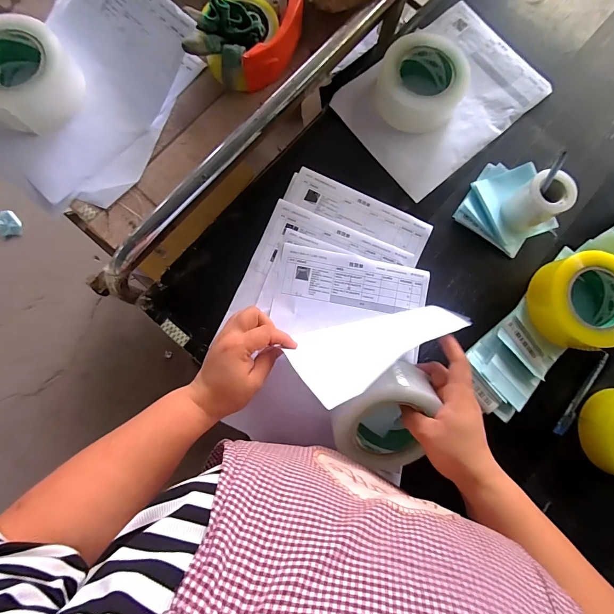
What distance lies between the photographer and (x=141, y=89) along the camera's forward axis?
437 millimetres

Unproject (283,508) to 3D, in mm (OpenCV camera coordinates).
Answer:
(-16, 133, 214)

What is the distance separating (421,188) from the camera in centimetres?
48.2

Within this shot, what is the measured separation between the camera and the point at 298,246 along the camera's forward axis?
0.456 m

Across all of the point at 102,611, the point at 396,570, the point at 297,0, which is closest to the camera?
the point at 102,611

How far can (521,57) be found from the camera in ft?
1.689

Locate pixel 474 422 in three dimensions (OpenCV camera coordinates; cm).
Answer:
(17.1, 11.8, 33.2)

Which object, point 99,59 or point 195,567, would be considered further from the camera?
point 99,59

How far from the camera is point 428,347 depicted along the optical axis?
0.442 meters

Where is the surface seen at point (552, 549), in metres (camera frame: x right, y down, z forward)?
(0.223, 0.221, 0.295)

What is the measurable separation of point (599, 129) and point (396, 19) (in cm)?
36.4

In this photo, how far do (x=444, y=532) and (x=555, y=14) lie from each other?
0.779 meters

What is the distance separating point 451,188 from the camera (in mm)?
485

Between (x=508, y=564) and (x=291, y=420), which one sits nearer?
(x=508, y=564)

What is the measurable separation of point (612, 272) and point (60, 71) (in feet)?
2.485

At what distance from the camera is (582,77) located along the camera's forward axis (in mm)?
519

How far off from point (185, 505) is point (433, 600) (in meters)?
0.159

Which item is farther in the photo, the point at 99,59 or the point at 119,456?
the point at 99,59

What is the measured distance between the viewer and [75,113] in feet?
1.428

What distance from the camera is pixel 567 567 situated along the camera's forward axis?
0.288 metres

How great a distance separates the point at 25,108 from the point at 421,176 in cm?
53.2

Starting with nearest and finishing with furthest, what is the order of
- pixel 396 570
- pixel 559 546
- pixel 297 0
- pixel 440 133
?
pixel 396 570 < pixel 559 546 < pixel 297 0 < pixel 440 133

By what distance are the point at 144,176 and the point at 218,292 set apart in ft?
0.587
